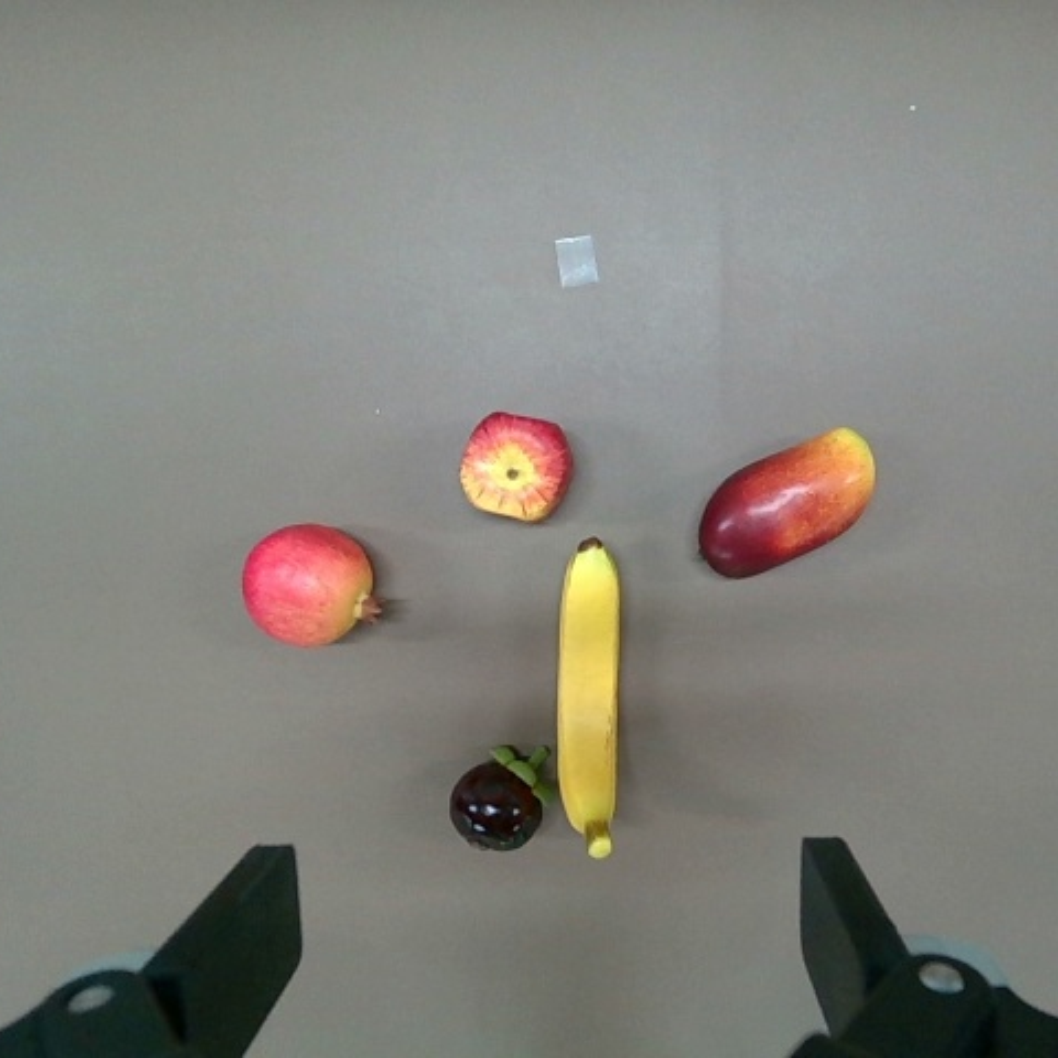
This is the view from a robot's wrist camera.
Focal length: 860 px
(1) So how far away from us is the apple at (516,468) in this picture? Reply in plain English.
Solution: Roughly 50.6 cm.
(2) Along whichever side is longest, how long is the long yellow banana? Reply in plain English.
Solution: Probably 18.2 cm.
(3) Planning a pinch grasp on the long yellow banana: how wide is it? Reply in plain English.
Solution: I'd put it at 3.8 cm.
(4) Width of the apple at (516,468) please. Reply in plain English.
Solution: Roughly 6.5 cm.
